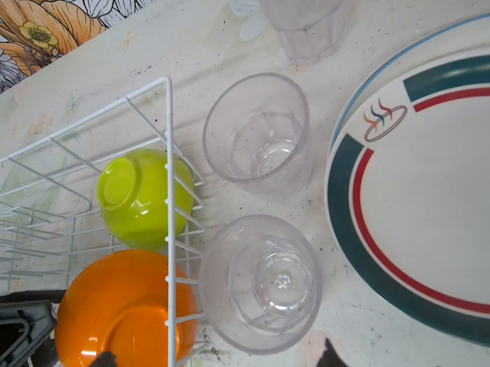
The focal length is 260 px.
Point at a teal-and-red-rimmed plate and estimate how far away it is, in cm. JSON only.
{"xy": [463, 177], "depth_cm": 18.1}
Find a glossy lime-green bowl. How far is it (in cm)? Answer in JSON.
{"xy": [132, 184], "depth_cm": 25.4}
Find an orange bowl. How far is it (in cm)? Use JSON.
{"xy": [114, 305], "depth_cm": 17.6}
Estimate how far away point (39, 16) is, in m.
0.491
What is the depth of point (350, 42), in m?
0.272
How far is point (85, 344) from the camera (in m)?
0.171
